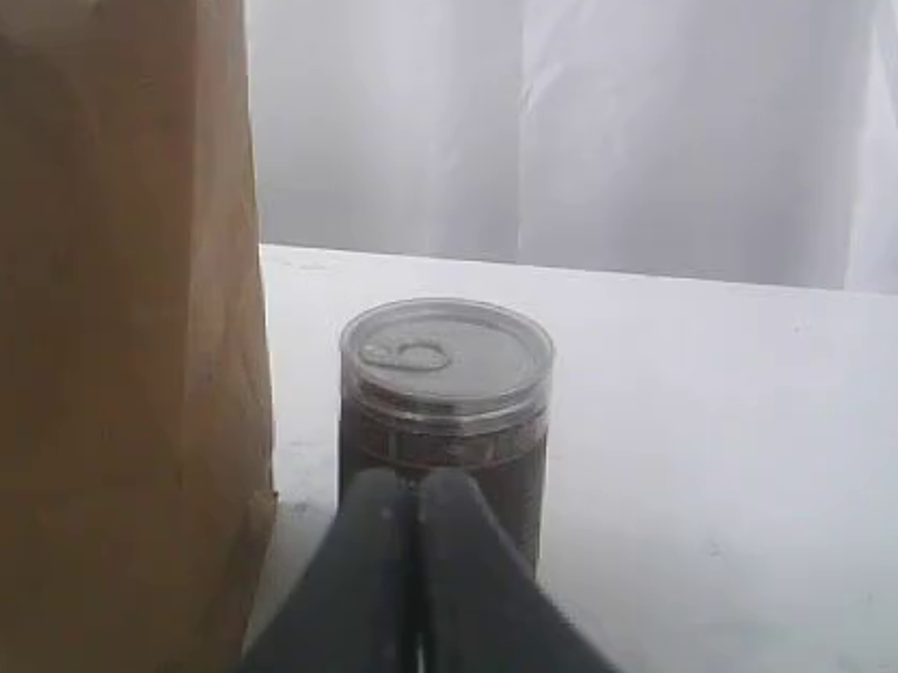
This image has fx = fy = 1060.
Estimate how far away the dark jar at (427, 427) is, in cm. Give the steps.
Real size: about 7.2 cm
Edges: (340, 421), (546, 437)
Apparent size = sqrt((546 - 340)^2 + (437 - 421)^2) = 207 px
Depth = focal length * real size / apparent size = 1060 * 7.2 / 207 = 36.9 cm
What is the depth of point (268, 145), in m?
0.855
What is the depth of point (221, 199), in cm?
33.6
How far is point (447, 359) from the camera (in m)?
0.369
